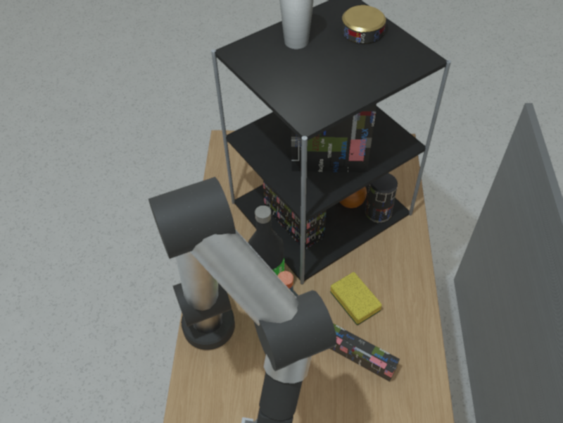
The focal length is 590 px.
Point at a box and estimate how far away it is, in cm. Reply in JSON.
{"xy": [365, 354], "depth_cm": 121.9}
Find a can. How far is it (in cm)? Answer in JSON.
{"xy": [381, 198], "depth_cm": 139.0}
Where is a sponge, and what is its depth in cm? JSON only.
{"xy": [355, 298], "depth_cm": 131.7}
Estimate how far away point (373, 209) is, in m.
1.434
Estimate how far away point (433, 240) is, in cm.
241.2
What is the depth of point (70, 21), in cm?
339.2
